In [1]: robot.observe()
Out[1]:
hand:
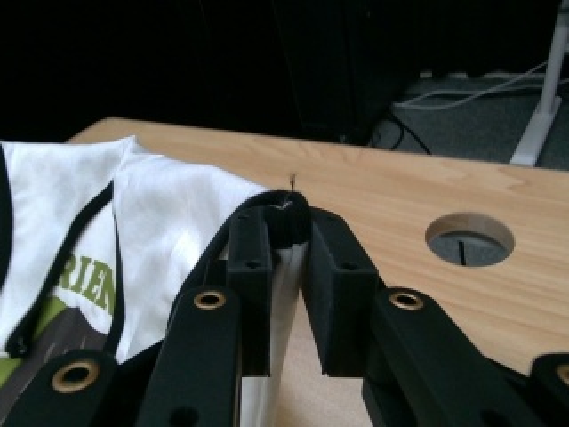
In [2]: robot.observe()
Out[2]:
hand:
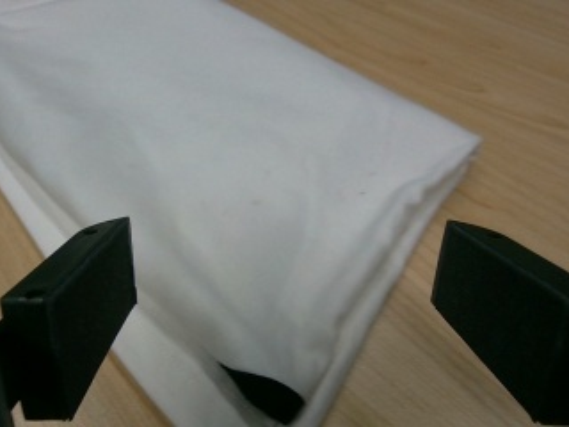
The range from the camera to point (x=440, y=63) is 0.276 m.
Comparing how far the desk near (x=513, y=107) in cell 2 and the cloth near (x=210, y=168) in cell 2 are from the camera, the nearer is the cloth.
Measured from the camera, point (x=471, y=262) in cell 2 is 0.090 m away.
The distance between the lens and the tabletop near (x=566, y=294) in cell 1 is 0.215 m.
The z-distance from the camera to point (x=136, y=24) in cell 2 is 0.244 m.
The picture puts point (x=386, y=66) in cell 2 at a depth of 0.267 m.
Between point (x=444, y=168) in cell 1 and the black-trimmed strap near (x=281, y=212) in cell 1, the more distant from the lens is point (x=444, y=168) in cell 1.
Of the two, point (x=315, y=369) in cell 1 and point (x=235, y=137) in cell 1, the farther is point (x=235, y=137) in cell 1.
